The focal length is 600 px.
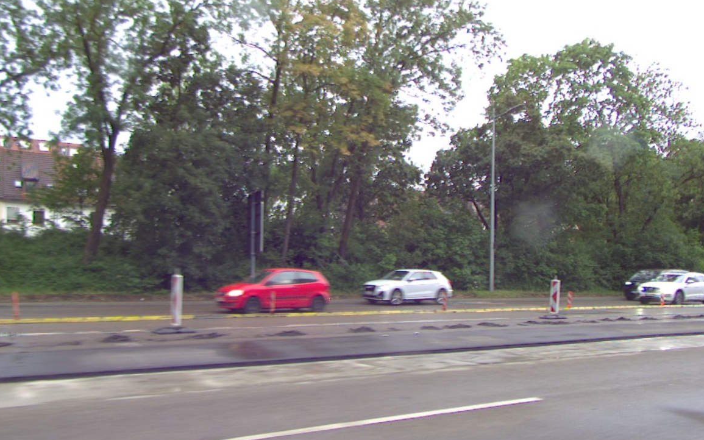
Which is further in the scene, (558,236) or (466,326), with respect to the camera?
(558,236)

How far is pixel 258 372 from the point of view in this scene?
8.28m

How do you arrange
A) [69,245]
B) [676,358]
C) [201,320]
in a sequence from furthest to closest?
[69,245] > [201,320] > [676,358]

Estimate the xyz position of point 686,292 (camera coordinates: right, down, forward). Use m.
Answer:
(17.55, 3.78, 33.16)

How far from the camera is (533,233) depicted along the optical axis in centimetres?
3920

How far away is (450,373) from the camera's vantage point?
8.39 meters

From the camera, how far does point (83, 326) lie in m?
12.9

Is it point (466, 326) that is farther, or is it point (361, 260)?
point (361, 260)

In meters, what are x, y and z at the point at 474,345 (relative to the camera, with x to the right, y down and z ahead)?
(2.47, 2.47, 12.32)

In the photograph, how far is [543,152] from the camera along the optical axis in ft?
115

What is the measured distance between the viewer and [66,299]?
65.7 ft

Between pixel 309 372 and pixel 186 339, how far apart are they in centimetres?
362

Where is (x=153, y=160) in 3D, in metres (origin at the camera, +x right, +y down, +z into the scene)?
(-8.00, -2.31, 23.88)

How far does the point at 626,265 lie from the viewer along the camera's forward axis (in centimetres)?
4319

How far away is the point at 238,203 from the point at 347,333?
17.3m

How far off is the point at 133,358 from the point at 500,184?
2904cm

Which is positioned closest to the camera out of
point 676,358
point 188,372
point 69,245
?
point 188,372

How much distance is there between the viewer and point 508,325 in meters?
15.4

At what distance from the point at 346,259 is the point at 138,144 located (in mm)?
11903

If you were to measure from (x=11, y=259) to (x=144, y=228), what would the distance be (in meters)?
5.29

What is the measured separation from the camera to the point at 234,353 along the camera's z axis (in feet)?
31.5

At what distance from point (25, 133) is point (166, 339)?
72.5 ft

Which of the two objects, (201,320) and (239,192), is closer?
(201,320)
